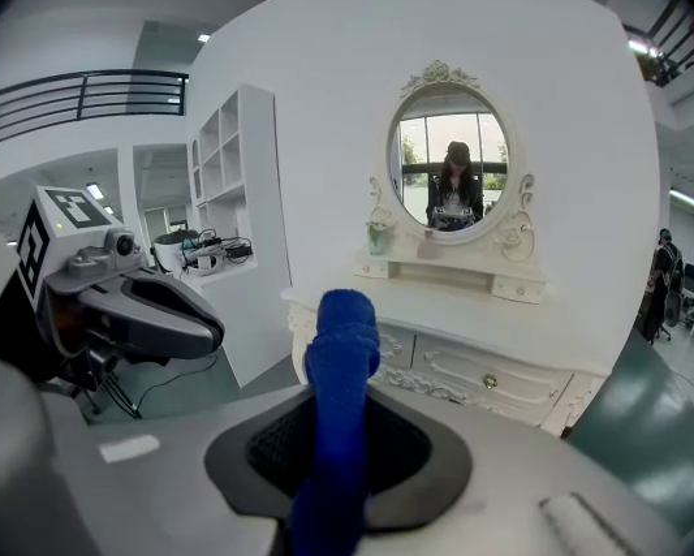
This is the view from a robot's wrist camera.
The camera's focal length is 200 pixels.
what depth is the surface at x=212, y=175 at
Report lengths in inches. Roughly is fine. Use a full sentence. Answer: From where the picture was taken, the surface at x=212, y=175 is about 52 in away.
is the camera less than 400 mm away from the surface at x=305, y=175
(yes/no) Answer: No
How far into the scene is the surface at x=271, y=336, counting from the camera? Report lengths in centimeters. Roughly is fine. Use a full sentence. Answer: The distance from the camera to the surface at x=271, y=336 is 130 cm.
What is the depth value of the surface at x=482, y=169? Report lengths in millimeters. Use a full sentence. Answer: The range from the camera to the surface at x=482, y=169 is 597 mm.
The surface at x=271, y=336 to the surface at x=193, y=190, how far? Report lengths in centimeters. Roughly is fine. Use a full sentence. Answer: As the crow flies, the surface at x=271, y=336 to the surface at x=193, y=190 is 157 cm.
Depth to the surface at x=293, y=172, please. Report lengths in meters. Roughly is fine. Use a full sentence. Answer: The surface at x=293, y=172 is at a depth of 1.10 m.
